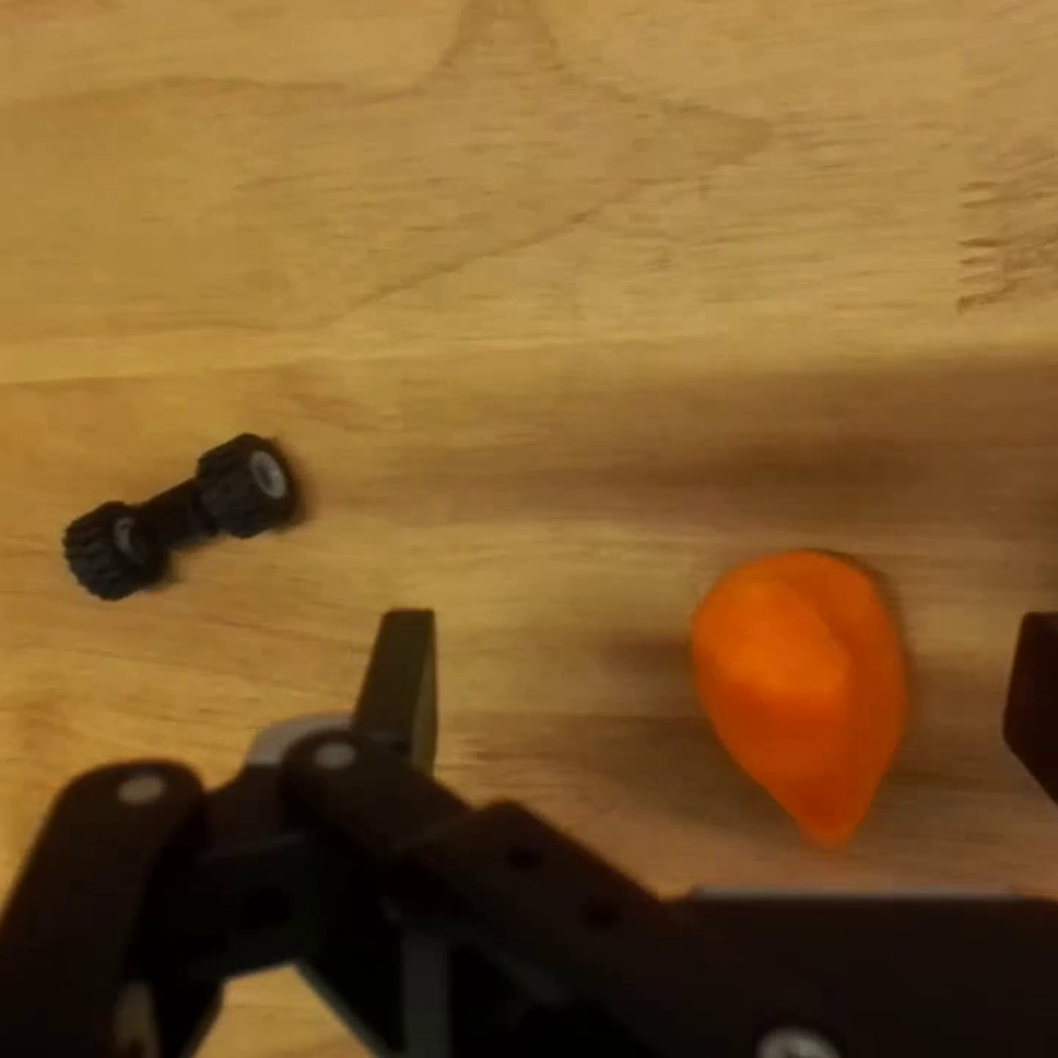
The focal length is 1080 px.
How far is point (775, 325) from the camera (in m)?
0.205
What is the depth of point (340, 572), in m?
0.240
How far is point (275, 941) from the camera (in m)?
0.115
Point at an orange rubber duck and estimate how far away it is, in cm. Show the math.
Position in the image: (805, 675)
Endpoints: (749, 560), (870, 802)
Size in the image = sqrt((870 - 749)^2 + (802 - 560)^2) = 271 px
Physical size ≈ 4.7 cm
Distance = focal length * physical size / size in the image = 1080 * 4.7 / 271 = 18.7 cm
